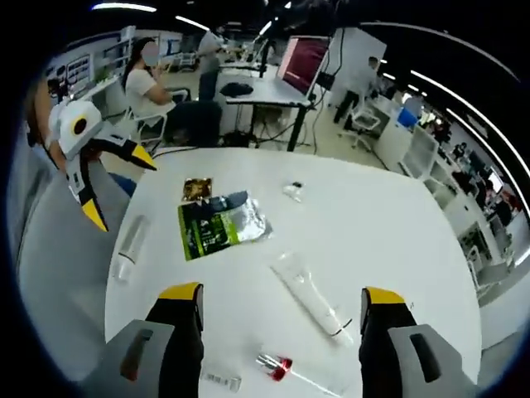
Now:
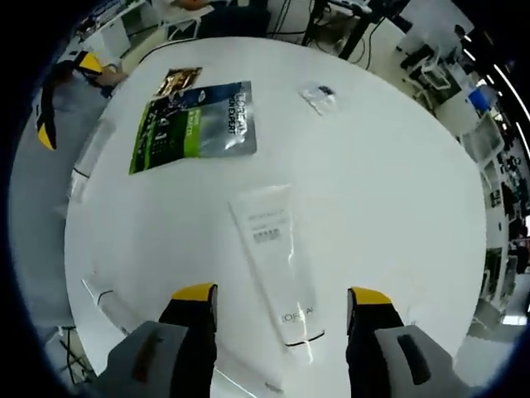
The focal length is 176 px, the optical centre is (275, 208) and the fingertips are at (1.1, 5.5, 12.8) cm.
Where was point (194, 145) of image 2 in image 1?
[234, 237]
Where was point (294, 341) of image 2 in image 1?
[334, 331]
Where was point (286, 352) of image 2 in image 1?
[333, 342]
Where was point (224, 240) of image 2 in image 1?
[273, 287]
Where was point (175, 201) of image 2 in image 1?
[233, 273]
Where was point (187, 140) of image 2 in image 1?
[228, 234]
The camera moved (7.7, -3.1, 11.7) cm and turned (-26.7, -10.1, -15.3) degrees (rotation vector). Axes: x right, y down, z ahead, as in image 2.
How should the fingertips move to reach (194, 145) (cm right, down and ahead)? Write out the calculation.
Match in image 1: (234, 237)
Lens distortion: too large to triangulate
Depth ≈ 16.5 cm
Right of the camera ≈ -8.8 cm
Down from the camera ≈ -6.7 cm
Offset = (right, down, depth) − fingertips = (-8.8, -6.7, 16.5) − (1.1, 5.5, 12.8) = (-9.9, -12.2, 3.7) cm
Between the fingers? no
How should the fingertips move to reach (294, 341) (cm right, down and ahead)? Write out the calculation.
Match in image 1: (334, 331)
Lens distortion: too large to triangulate
Depth ≈ 15.2 cm
Right of the camera ≈ 2.0 cm
Down from the camera ≈ 14.7 cm
Offset = (right, down, depth) − fingertips = (2.0, 14.7, 15.2) − (1.1, 5.5, 12.8) = (0.9, 9.2, 2.4) cm
Between the fingers? no
